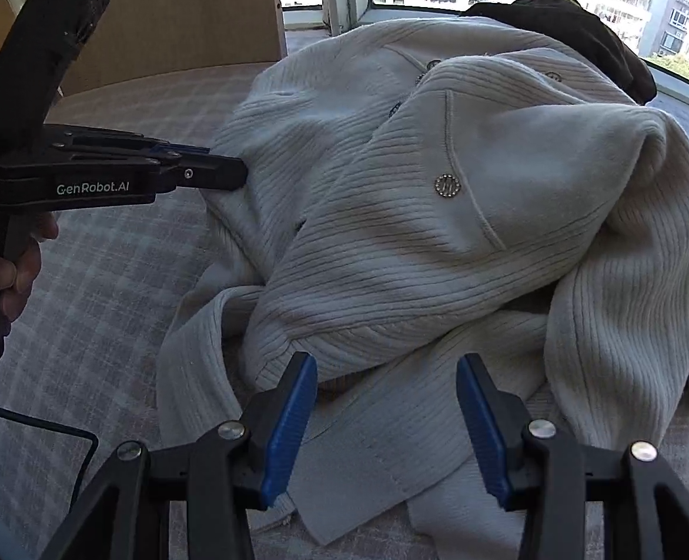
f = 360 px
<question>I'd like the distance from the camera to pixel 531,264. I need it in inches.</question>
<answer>5in</answer>
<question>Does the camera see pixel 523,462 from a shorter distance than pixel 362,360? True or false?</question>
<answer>True</answer>
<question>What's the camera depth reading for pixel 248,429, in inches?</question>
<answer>3in</answer>
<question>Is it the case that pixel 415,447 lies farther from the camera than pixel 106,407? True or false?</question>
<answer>False</answer>
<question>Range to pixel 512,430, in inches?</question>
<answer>3in</answer>
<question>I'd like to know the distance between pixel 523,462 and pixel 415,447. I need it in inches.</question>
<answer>4in</answer>
